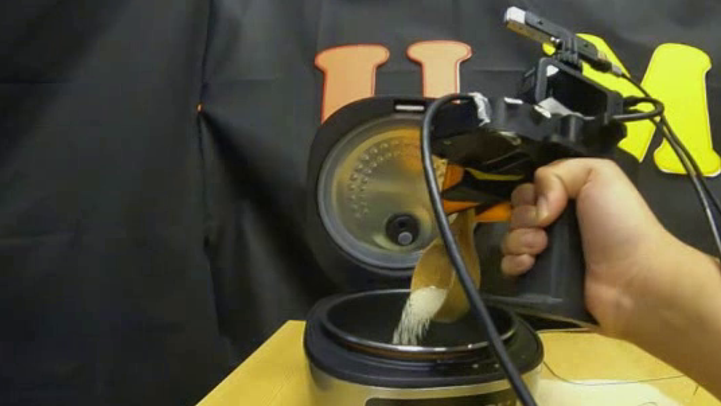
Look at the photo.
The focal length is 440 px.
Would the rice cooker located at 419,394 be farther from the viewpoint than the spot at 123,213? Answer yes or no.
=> no
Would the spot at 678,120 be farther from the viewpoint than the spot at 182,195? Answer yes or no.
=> no
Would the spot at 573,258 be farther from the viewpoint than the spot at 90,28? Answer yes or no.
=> no
